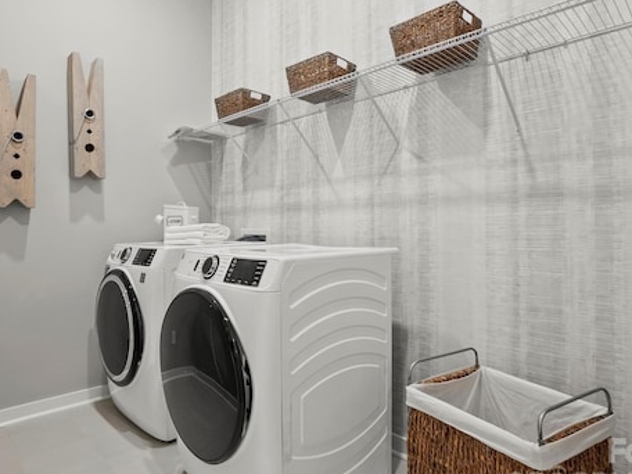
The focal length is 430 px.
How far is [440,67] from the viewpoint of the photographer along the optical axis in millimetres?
1666

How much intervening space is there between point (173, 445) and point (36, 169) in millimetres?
1590

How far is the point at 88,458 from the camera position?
187cm

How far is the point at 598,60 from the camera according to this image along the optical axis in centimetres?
133

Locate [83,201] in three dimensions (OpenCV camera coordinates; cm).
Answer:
(-134, -21, 242)

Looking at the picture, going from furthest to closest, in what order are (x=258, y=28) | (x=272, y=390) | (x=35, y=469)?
(x=258, y=28) > (x=35, y=469) > (x=272, y=390)

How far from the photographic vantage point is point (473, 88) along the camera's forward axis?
1.63 metres

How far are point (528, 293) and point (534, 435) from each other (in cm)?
46

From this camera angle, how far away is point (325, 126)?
2187 mm

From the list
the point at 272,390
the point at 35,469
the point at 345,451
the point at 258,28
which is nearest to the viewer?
the point at 272,390

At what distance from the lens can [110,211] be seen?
2524 mm

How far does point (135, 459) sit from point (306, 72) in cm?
186

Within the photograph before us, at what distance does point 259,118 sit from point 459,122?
123 cm

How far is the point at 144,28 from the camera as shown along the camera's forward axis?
8.70 feet

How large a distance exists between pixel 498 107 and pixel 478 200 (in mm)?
344

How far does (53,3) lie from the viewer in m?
2.31

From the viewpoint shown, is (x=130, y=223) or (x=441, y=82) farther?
(x=130, y=223)

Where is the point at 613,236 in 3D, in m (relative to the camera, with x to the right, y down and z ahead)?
(0.91, 0.00, 1.33)

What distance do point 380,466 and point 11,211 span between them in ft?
7.04

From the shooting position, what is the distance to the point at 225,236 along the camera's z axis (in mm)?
2347

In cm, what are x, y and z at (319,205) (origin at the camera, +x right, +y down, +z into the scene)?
(2, -17, 222)

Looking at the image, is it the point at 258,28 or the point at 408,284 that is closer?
the point at 408,284

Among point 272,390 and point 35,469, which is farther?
point 35,469
